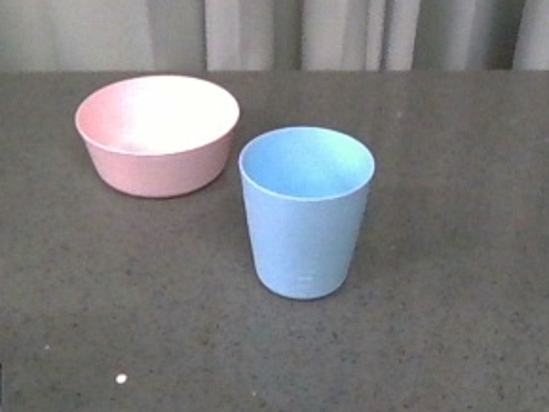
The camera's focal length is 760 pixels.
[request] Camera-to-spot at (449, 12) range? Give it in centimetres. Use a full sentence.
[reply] Along the camera's viewing axis, the spot at (449, 12) is 72.9 centimeters out.
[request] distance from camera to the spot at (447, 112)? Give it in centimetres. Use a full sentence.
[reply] The spot at (447, 112) appears at a camera distance of 67.3 centimeters.
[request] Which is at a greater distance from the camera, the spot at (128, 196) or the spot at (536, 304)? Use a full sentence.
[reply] Comparing the spot at (128, 196) with the spot at (536, 304), the object at greater depth is the spot at (128, 196).
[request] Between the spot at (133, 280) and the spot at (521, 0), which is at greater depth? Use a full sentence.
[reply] Checking the spot at (133, 280) against the spot at (521, 0), the farther from the camera turns out to be the spot at (521, 0).
